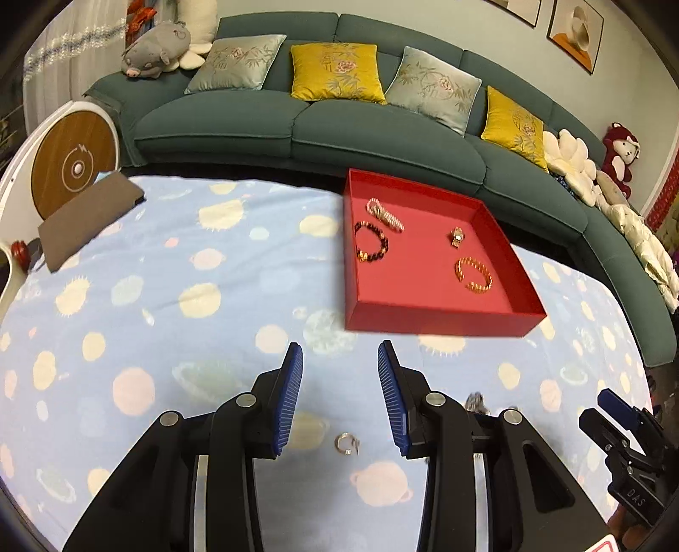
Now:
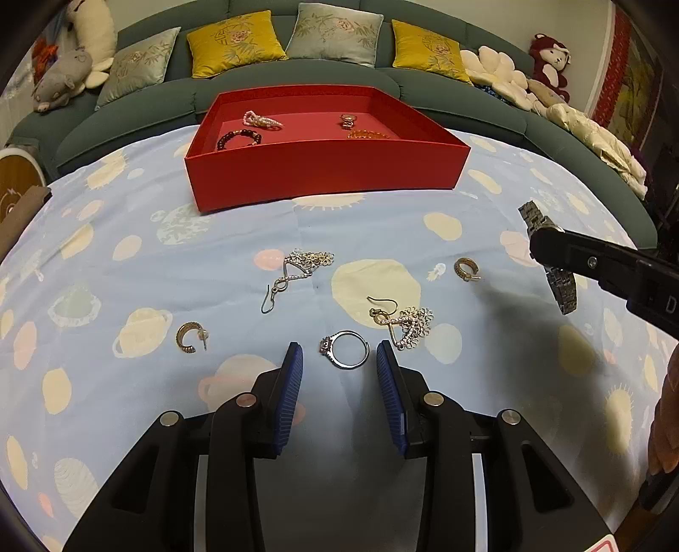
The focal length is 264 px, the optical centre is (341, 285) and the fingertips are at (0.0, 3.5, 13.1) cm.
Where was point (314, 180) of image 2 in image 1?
[435, 325]
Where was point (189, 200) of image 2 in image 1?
[331, 307]
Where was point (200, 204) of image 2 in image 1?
[351, 326]
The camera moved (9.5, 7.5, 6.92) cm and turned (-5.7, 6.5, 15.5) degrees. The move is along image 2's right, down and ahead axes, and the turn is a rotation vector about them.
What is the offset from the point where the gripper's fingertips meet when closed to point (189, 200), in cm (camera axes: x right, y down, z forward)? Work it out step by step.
Same point in image 1: (331, 307)
Lens distortion: too large to triangulate
Depth ~ 19.4 cm
Right of the camera ~ -13.2 cm
Down from the camera ~ -7.4 cm
From the fingertips = (right, down, depth) - fingertips = (-13.2, -7.4, 19.4) - (0.0, 3.5, 13.1) = (-13.2, -10.9, 6.3) cm
Is that point where the fingertips would close? no
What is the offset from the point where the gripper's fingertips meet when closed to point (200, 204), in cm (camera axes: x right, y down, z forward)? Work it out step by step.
Same point in image 1: (351, 326)
Lens distortion: too large to triangulate
Depth ~ 17.3 cm
Right of the camera ~ -10.6 cm
Down from the camera ~ -6.2 cm
From the fingertips = (right, down, depth) - fingertips = (-10.6, -6.2, 17.3) - (0.0, 3.5, 13.1) = (-10.6, -9.7, 4.2) cm
Is that point where the fingertips would close? no
